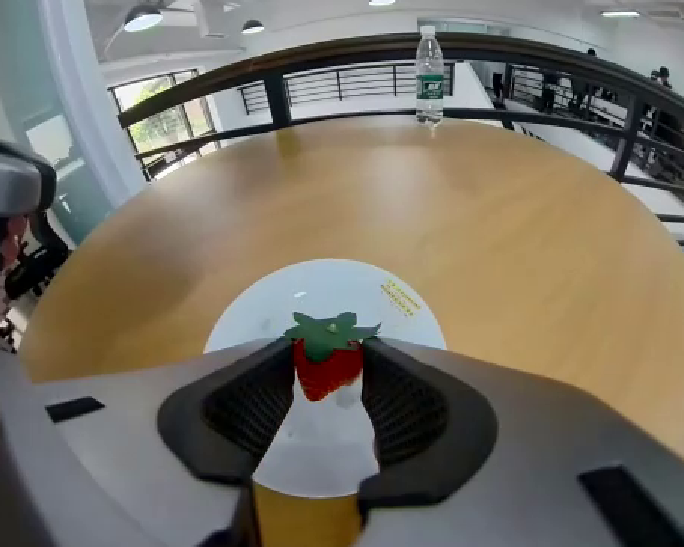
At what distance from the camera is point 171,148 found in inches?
30.30

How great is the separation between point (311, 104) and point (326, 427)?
6702 mm

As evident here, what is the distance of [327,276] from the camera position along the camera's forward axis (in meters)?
0.19

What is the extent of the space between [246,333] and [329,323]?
75mm

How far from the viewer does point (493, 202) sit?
0.785ft

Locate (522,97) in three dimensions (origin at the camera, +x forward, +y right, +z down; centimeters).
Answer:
(360.9, 451.4, -397.6)

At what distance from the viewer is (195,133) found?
4.36 m

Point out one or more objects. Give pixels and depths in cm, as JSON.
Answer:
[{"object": "strawberry", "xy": [327, 356], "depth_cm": 10.8}]

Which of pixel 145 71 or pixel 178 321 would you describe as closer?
pixel 178 321

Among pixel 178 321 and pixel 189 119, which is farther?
pixel 189 119

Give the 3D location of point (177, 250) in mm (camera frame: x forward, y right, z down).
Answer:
(240, -201, -20)

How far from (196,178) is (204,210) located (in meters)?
0.17

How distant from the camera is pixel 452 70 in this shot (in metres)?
3.81

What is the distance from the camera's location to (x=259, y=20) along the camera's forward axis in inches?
128.89

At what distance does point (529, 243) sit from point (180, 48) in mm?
6023

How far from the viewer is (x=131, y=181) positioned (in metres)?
0.71

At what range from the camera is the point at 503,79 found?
148.48 inches
